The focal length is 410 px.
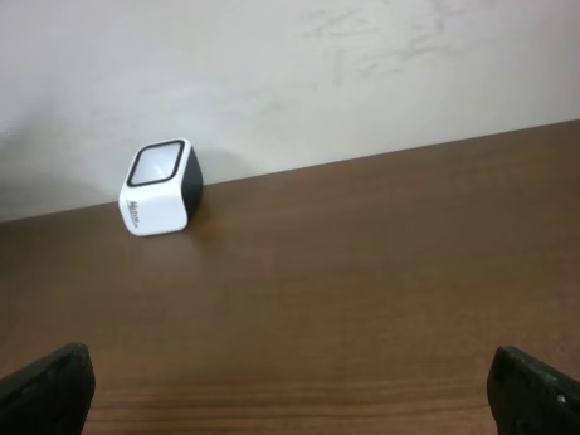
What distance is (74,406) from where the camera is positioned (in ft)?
0.288

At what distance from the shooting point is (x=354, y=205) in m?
0.504

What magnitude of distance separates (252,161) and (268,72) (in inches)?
5.49

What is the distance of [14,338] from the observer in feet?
1.377

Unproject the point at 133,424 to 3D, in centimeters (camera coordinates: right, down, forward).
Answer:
(-11.5, 15.2, 29.8)

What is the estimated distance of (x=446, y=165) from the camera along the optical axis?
54.0 centimetres

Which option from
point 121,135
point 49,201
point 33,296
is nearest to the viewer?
point 33,296

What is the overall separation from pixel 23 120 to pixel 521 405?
74.2 centimetres

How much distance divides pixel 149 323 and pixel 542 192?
1.409 feet

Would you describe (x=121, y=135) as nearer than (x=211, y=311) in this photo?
No

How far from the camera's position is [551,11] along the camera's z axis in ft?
1.688

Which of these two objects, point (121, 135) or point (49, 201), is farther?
point (49, 201)

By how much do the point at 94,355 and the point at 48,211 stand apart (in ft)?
1.466

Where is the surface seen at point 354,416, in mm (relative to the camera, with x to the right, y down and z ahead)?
(42, 130, 266)

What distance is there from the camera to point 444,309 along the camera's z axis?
327 millimetres

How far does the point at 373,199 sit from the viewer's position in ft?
1.662

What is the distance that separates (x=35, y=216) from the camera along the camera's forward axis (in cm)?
71.6

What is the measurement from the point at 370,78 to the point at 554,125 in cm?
26.9

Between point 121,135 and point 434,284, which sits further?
point 121,135

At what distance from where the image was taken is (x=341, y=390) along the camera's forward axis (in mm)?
285

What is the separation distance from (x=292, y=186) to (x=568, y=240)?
0.338m

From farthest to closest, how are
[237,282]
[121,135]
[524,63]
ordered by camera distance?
[121,135], [524,63], [237,282]

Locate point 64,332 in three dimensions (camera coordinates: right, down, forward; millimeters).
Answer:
(-229, 117, 411)
